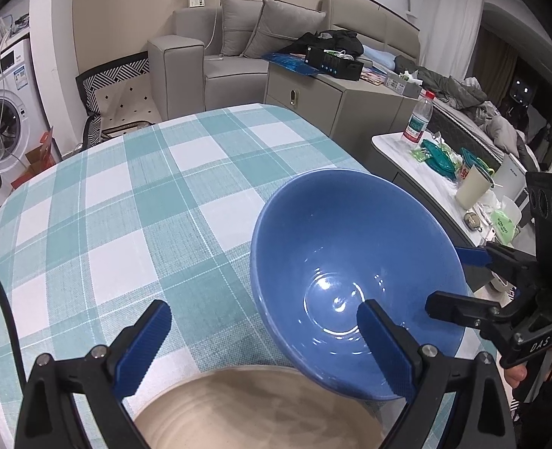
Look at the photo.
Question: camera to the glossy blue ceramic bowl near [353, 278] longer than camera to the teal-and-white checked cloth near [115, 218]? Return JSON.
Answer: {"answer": false}

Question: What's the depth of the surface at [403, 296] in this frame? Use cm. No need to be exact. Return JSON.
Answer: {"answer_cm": 17}

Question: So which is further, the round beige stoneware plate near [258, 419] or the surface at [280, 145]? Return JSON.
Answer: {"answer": "surface at [280, 145]"}

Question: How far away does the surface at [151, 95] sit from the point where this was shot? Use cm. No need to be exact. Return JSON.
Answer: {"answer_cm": 135}

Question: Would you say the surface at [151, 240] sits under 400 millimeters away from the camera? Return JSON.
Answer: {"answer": true}

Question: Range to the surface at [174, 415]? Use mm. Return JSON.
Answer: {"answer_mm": 116}

